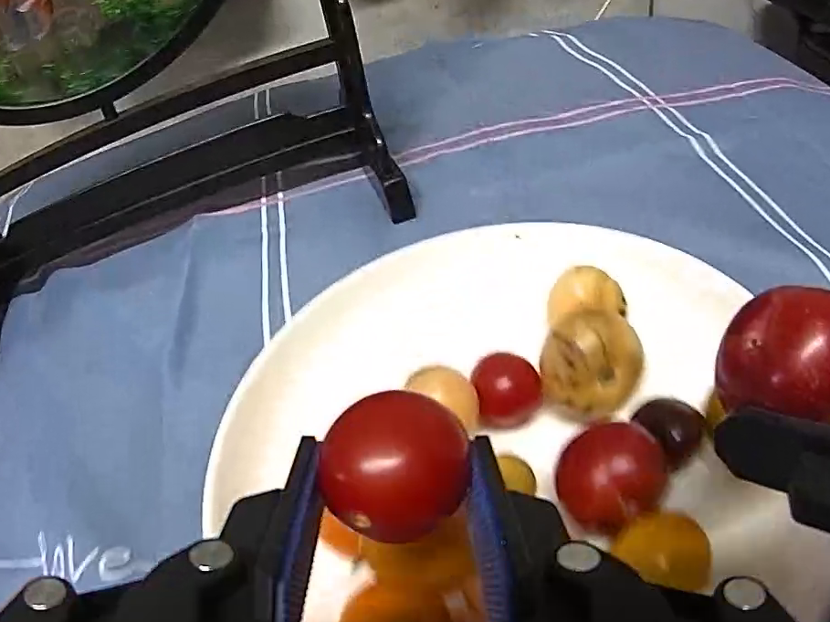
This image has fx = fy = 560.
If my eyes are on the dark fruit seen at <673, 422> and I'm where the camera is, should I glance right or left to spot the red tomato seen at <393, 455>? Left
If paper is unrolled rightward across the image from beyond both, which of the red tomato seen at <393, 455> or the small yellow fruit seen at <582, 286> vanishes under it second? The small yellow fruit
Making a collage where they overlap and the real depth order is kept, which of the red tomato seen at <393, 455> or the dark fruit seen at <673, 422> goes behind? The dark fruit
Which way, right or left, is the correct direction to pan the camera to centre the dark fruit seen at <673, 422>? Right
